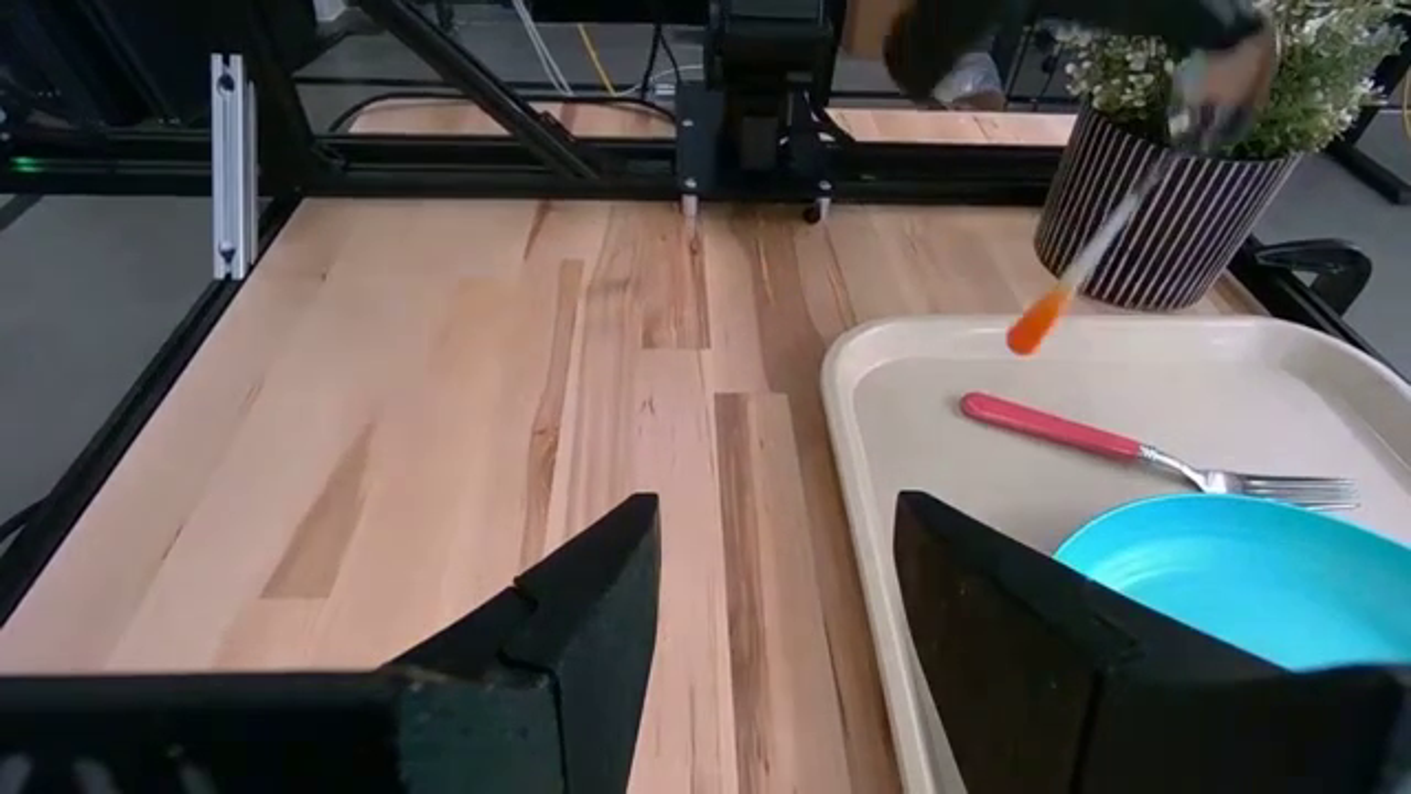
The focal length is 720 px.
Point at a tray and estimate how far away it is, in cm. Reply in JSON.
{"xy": [1251, 395], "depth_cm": 43.9}
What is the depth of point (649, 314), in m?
0.473
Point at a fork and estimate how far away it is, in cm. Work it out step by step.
Position in the image: (1125, 448)
Edges: (961, 411), (1356, 504)
Span in pixels = √((1356 - 961)² + (504 - 411)²) = 406 px
True span ≈ 21.3 cm
Distance from the camera = focal length · true span / span in pixels = 720 · 21.3 / 406 = 37.8 cm
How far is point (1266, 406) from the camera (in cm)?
43.4
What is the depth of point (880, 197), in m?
0.582
